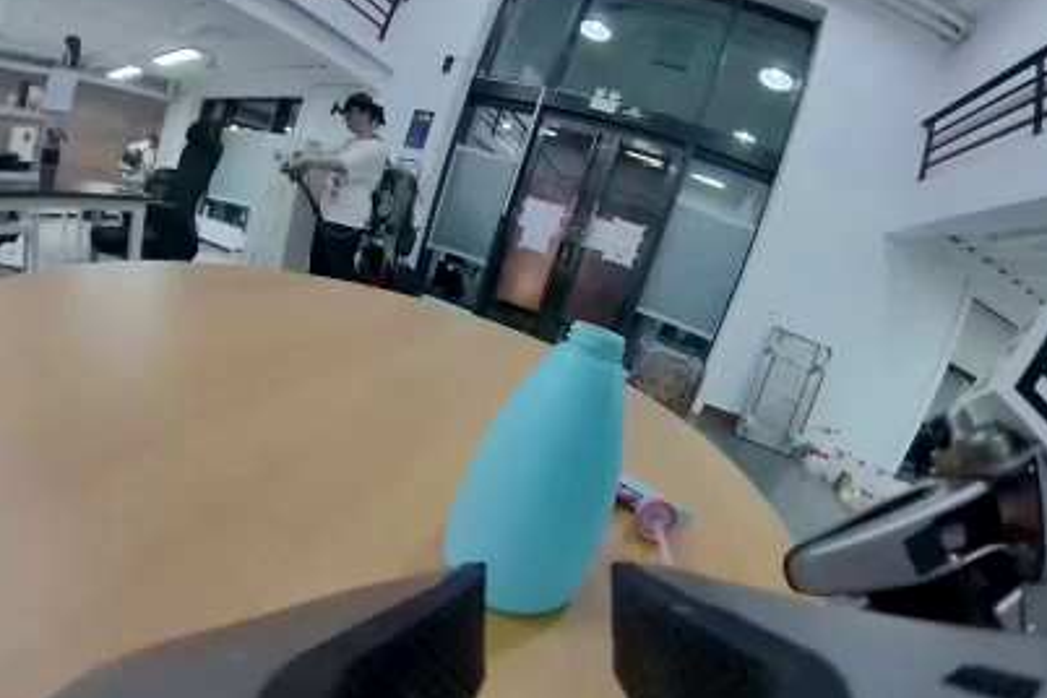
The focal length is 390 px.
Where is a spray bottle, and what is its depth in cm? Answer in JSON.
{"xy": [548, 480], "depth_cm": 19.5}
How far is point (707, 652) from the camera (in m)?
0.07
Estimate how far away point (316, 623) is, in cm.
6.8
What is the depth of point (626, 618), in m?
0.10
